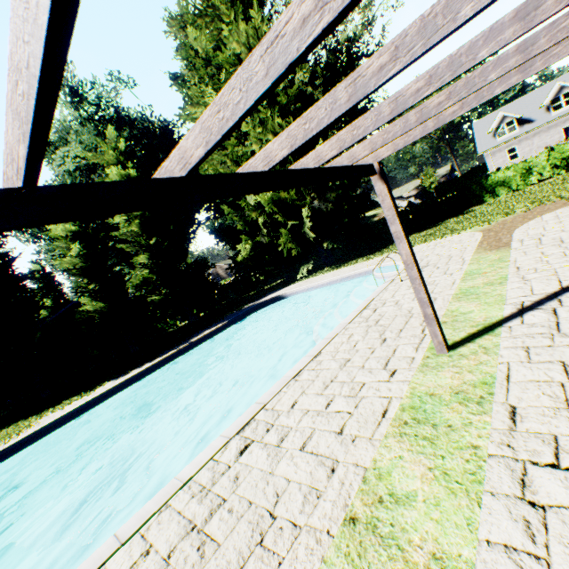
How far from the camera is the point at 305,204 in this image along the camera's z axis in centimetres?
1962

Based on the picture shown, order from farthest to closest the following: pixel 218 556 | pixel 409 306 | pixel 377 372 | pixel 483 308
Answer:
pixel 409 306
pixel 483 308
pixel 377 372
pixel 218 556

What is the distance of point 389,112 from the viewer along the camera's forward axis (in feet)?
7.82

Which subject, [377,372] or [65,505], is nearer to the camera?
[377,372]

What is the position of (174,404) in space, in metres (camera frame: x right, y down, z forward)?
(-5.26, 5.72, 13.62)

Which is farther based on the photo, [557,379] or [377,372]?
[377,372]

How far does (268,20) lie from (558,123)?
32969 mm

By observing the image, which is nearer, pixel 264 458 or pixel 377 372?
pixel 264 458

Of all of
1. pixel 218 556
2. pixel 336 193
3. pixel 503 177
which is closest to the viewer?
pixel 218 556

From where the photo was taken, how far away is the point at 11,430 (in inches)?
455

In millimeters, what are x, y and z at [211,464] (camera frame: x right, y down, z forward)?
(-1044, 2563, 4051)

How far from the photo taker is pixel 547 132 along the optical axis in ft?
105

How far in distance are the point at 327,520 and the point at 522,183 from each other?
84.0 ft

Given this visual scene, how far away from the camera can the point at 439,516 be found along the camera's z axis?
222cm

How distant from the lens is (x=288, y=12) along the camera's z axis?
1087mm

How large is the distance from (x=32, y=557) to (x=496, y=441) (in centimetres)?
1223

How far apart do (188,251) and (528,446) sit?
78.9ft

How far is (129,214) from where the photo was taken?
21.7 meters

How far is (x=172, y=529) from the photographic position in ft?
10.5

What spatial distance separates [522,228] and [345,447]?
1059cm

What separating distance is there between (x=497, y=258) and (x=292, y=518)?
818 centimetres

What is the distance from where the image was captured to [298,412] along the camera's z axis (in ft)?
14.5

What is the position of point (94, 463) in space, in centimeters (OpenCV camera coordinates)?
(-737, 696, 1105)
